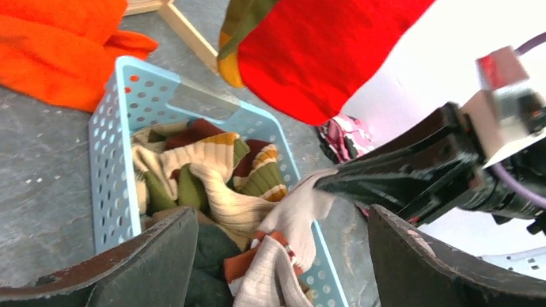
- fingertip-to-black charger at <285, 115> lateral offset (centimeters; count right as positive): No black charger visible
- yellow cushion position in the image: Yellow cushion not visible
- pixel of the orange cloth: <32, 34>
